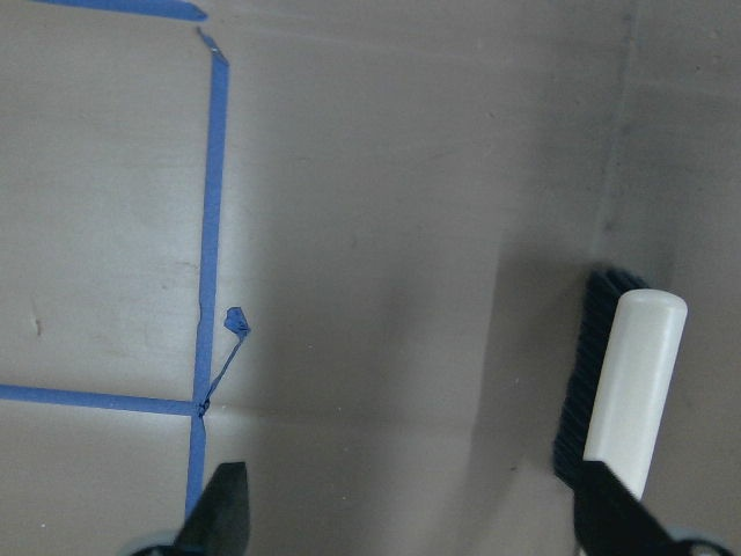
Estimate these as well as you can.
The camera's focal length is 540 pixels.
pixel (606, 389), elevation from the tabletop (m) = 0.049
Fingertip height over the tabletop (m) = 0.184
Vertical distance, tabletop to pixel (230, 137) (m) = 0.000
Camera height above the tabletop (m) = 0.330
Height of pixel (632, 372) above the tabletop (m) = 0.056
